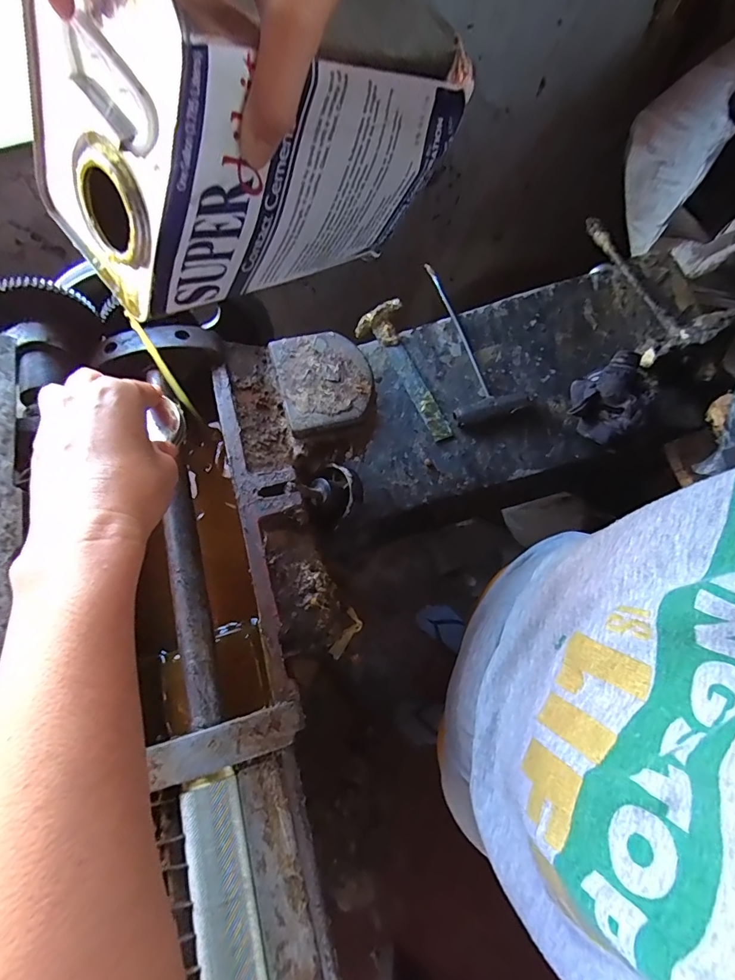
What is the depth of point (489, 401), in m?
0.567
